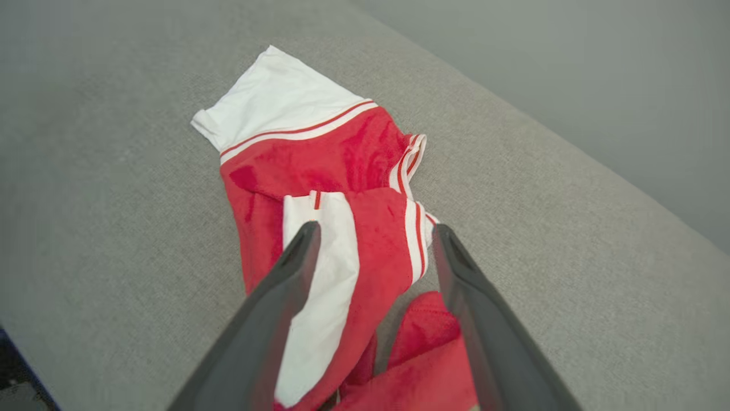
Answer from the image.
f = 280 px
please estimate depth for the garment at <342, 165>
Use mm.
249 mm.

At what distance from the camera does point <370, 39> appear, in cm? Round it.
34 cm.

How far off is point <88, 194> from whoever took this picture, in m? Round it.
0.23 m.

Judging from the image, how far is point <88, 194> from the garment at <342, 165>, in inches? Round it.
9 in.

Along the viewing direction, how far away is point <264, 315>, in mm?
70 mm.

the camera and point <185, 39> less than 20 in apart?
Yes.

